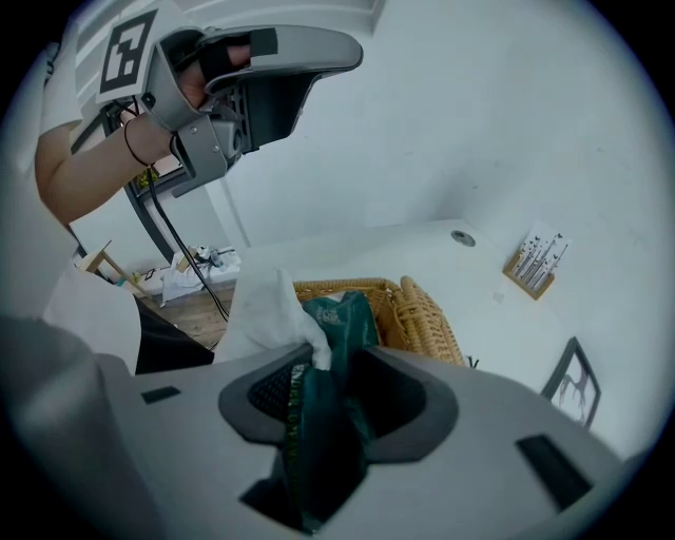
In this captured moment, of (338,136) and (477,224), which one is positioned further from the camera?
(338,136)

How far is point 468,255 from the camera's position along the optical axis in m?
0.27

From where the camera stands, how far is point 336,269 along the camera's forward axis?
0.27 metres

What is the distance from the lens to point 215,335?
0.75 meters

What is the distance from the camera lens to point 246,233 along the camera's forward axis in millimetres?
880

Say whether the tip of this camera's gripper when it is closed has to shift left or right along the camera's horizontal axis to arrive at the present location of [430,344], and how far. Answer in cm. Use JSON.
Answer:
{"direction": "right", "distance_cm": 6.9}

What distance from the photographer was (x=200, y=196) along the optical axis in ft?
2.42

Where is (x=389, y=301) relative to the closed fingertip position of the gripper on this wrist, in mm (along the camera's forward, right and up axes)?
(33, 54, 21)

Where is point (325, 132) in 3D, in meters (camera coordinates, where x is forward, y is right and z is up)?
(0.567, -0.057, 0.578)

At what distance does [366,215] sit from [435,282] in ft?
2.32

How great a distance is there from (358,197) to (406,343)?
804 mm

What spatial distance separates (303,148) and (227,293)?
1000 mm

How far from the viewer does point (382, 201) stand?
29.77 inches

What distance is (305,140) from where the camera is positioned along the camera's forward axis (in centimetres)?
58.2

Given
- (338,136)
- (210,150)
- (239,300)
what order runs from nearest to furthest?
1. (210,150)
2. (239,300)
3. (338,136)

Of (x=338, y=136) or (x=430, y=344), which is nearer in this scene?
(x=430, y=344)

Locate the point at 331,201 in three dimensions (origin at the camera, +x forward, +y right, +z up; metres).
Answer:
(0.798, -0.036, 0.336)

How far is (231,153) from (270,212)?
800 millimetres

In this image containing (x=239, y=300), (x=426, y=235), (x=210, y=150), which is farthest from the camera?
(x=426, y=235)

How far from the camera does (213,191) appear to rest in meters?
0.67

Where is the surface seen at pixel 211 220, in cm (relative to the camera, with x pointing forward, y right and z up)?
(85.9, -83.1, 29.6)

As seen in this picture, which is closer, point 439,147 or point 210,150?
point 210,150

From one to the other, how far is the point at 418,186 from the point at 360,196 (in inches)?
13.18

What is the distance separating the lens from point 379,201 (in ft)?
2.53

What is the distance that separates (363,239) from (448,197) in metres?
0.33

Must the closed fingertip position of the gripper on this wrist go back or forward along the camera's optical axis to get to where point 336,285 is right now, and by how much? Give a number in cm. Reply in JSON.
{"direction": "forward", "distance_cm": 6.3}

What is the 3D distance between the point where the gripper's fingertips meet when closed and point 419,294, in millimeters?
87
